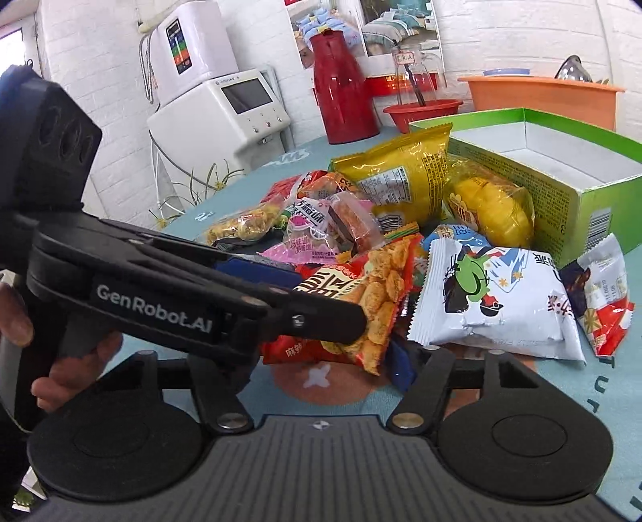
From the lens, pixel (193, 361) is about 8.2 centimetres away.
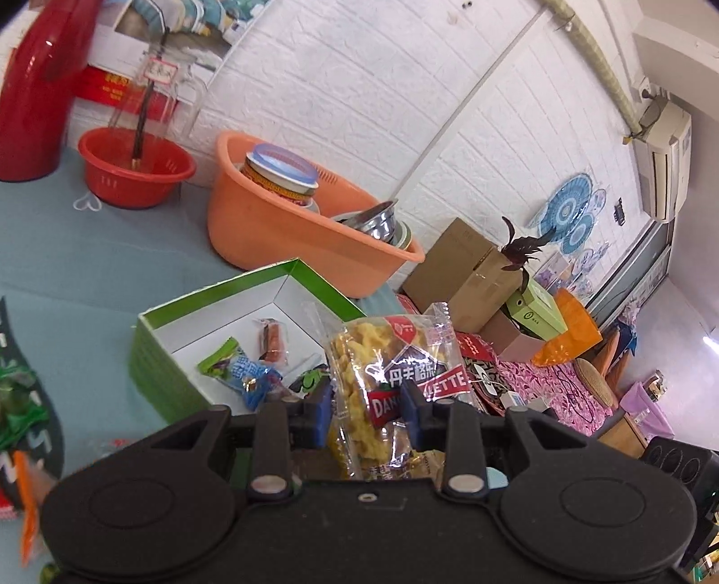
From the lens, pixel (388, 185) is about 67.8 centimetres away.
